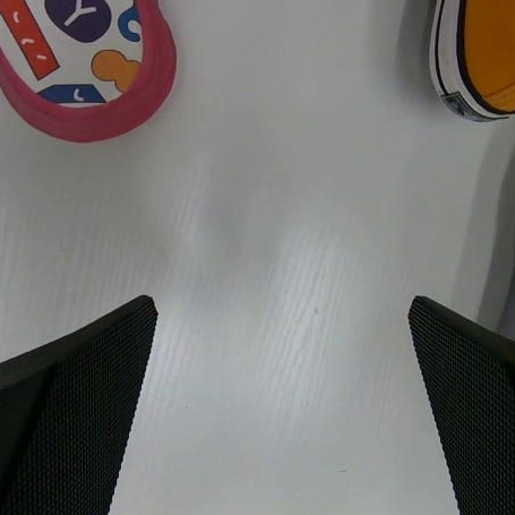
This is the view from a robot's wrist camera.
[request] Poking the orange canvas sneaker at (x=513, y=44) so it drifts toward the flip-flop: right or left side, as the camera sees it?
A) right
B) left
[reply] A
[request] Is it accurate to tell a viewer of this photo that the orange canvas sneaker sits on the left side of the flip-flop?
A) yes
B) no
[reply] B
